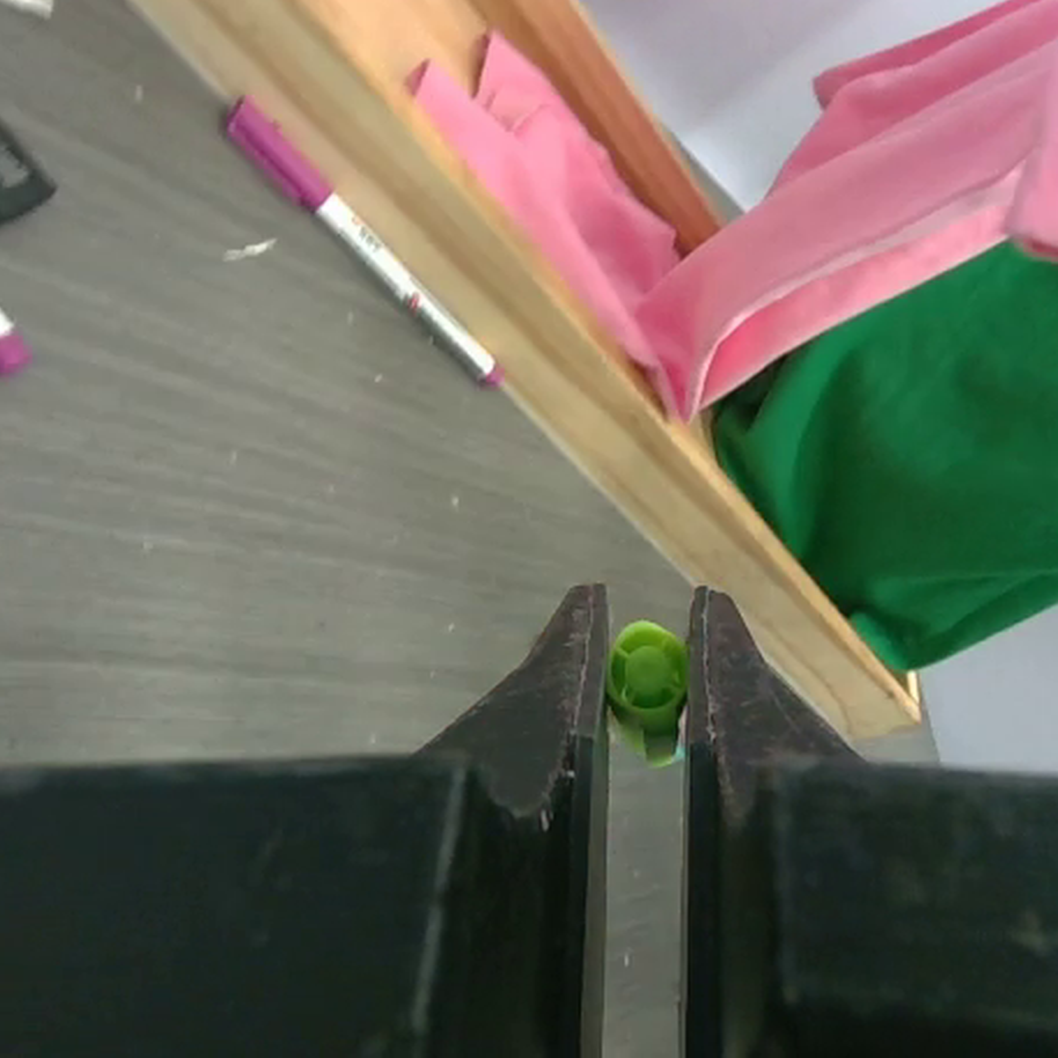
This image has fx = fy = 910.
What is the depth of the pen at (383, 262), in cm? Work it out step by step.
True size ≈ 14.0 cm
Opposite edges: (233, 112), (502, 380)
Size in the image = √((502 - 233)² + (380 - 112)²) = 380 px
Depth = focal length · true size / size in the image = 910 · 14.0 / 380 = 33.5 cm
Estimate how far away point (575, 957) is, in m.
0.07
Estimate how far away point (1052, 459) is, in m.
0.48
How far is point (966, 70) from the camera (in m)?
0.53
